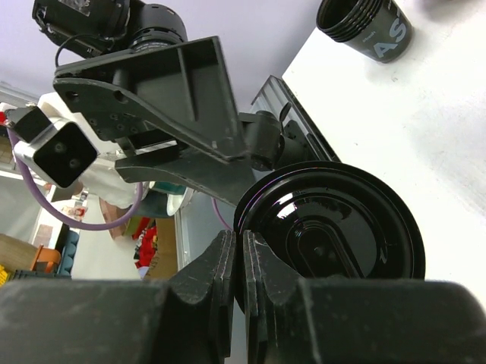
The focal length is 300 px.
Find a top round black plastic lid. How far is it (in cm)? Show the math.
Position in the image: (329, 219)
Edge pixels: (235, 219), (414, 219)
Apparent size = 414 - 235 = 179 px
Real size ~ 8.3 cm
Distance from the camera = focal length * real size / apparent size = 300 * 8.3 / 179 = 13.9 cm
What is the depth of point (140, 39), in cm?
23.1
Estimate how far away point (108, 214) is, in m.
2.428
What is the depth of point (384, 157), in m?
0.415
